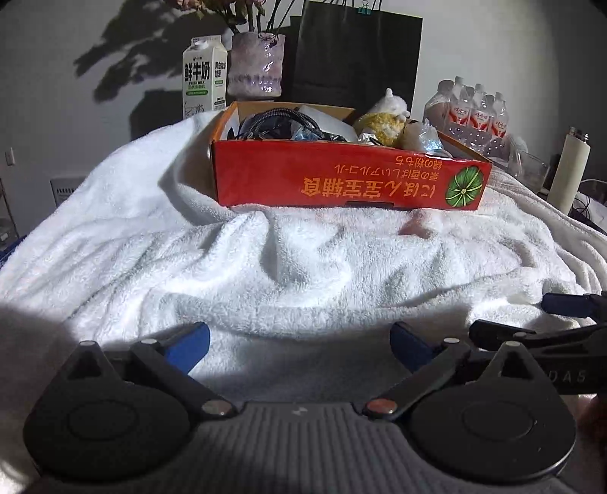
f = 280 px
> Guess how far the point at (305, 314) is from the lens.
16.2 centimetres
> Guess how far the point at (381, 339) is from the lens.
15.2 centimetres
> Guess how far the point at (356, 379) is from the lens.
13.7 centimetres
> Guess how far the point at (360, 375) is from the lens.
13.9 centimetres
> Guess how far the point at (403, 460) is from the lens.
4.1 centimetres
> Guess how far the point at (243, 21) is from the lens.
42.1 centimetres
